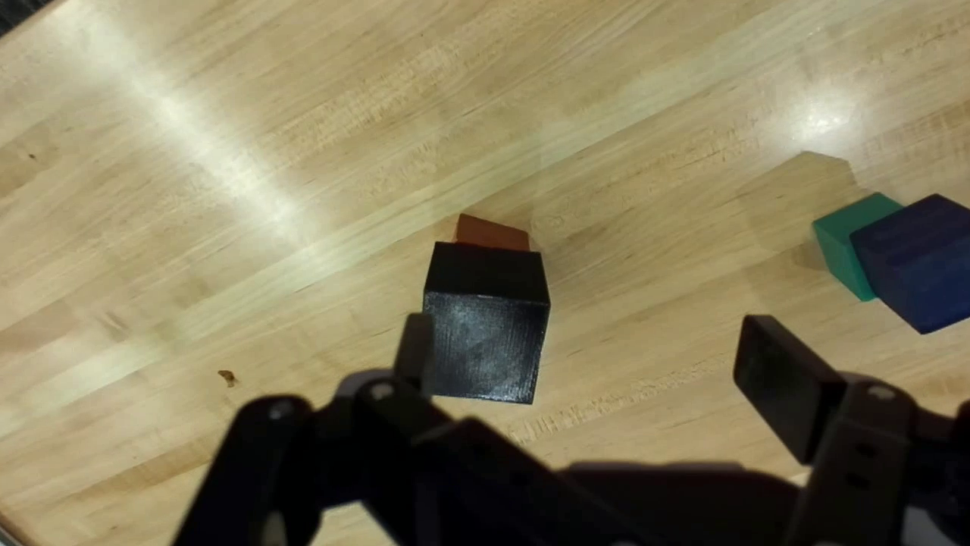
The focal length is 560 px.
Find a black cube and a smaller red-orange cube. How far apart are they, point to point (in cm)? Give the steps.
Black cube: at (486, 342), depth ≈ 29.7 cm
Smaller red-orange cube: at (492, 231), depth ≈ 37.8 cm
Difference in the image plane ≈ 6.5 cm
Depth difference = 37.8 − 29.7 = 8.1 cm
Straight-line distance = √(difference in the image plane² + depth difference²) = √(6.5² + 8.1²) = 10.4 cm
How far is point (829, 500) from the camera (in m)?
0.077
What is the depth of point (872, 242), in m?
0.324
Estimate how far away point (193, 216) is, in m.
0.400
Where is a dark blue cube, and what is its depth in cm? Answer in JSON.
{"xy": [921, 262], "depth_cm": 29.7}
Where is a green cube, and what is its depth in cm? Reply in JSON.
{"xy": [841, 239], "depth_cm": 35.3}
